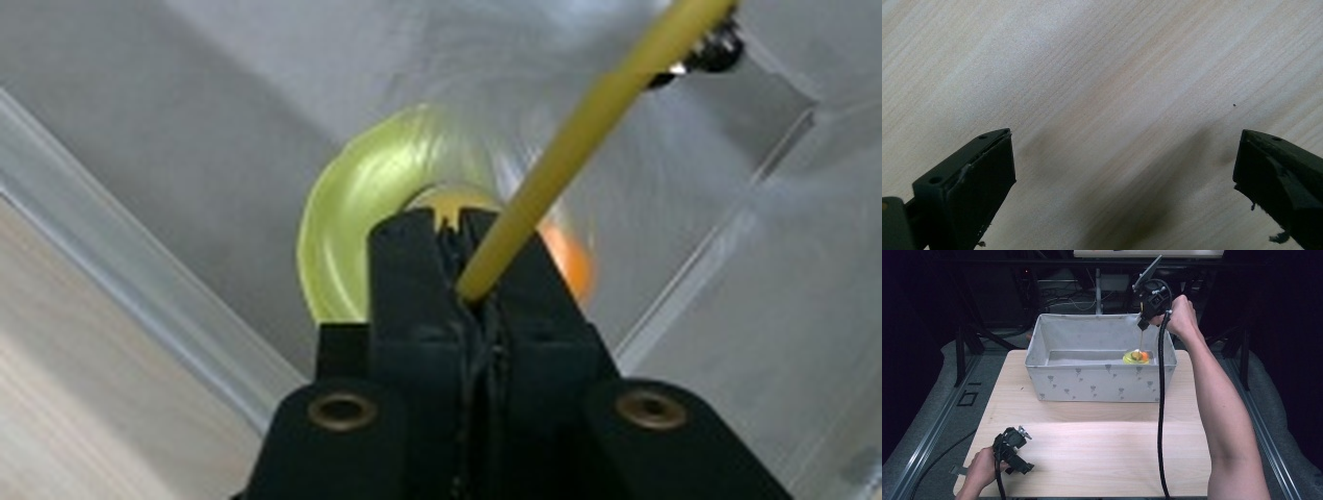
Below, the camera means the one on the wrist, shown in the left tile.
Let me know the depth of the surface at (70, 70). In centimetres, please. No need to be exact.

39 cm

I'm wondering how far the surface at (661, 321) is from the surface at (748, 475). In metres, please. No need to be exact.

0.36 m

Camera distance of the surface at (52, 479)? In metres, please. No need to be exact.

0.38 m

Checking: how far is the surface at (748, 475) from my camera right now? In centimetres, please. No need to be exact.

7 cm

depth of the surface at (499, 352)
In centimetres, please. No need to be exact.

9 cm

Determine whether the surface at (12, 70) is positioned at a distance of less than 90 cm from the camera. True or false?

true

